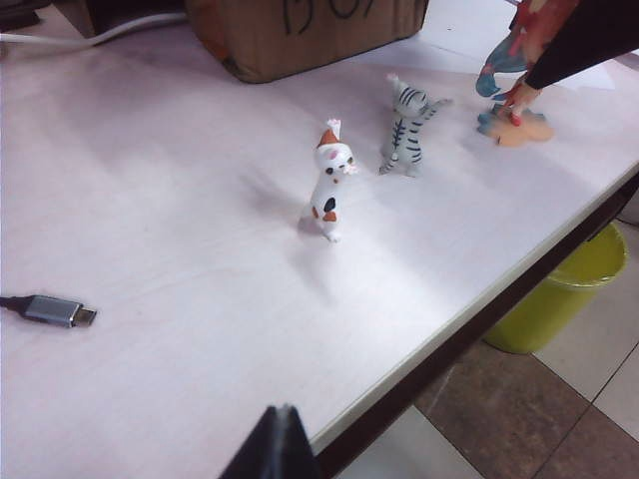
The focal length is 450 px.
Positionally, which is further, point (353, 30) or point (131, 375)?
point (353, 30)

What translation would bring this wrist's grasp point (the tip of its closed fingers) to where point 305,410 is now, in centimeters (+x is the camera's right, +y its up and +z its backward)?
(0.0, -3.0, -8.7)

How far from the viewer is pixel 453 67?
38.3 cm

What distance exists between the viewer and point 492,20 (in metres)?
0.452

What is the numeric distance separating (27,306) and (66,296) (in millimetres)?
16

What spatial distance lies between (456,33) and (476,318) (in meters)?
0.311

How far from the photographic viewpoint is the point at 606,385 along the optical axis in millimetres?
864

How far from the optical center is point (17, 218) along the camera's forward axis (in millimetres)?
242

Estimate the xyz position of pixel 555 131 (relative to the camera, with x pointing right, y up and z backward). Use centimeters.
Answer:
(16.2, 7.8, -32.5)

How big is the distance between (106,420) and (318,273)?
11.0cm

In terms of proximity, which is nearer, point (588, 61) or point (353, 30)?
point (588, 61)

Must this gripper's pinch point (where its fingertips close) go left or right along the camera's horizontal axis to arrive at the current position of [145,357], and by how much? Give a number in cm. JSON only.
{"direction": "left", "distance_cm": 6.8}

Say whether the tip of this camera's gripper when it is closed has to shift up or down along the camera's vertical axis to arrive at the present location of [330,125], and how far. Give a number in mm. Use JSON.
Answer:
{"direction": "up", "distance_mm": 95}

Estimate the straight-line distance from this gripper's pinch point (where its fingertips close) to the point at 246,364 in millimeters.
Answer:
103

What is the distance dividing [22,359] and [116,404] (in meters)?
0.048

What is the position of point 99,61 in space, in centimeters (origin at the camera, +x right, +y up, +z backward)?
(-17.7, 13.9, -35.4)

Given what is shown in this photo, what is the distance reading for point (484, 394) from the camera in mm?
840

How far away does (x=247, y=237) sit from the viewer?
24.3 centimetres

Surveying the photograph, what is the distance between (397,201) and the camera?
268mm

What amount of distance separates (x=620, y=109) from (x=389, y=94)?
0.178 meters

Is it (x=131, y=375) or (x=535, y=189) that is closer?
(x=131, y=375)

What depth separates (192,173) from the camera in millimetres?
274

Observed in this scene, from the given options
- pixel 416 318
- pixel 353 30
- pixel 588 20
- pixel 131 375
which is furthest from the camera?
pixel 353 30

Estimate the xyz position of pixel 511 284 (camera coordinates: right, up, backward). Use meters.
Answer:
(0.097, -0.023, -0.241)

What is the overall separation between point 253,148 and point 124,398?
0.170 meters

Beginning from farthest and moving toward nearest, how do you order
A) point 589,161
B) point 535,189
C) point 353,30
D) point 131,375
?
point 353,30 > point 589,161 > point 535,189 > point 131,375

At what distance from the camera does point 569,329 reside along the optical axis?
3.117 feet
